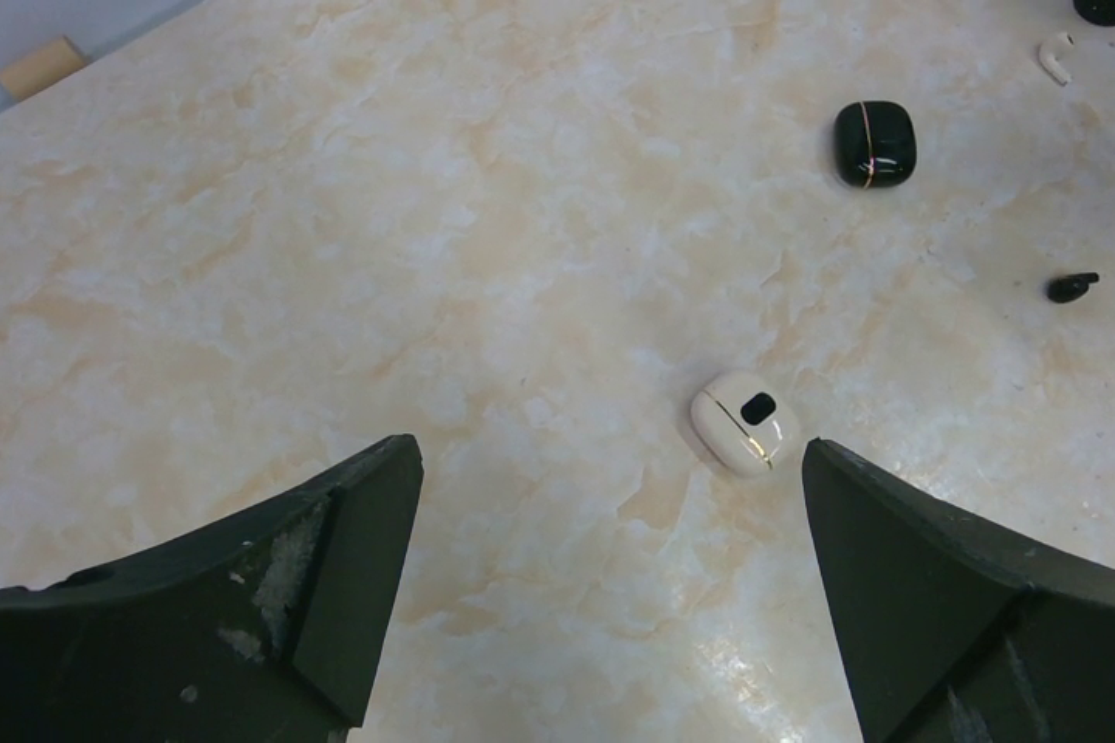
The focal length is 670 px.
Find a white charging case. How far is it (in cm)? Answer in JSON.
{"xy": [747, 426], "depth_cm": 33.4}
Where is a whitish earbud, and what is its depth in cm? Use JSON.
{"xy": [1052, 50], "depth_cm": 41.1}
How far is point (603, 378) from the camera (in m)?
0.370
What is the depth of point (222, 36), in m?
0.453
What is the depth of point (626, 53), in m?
0.432
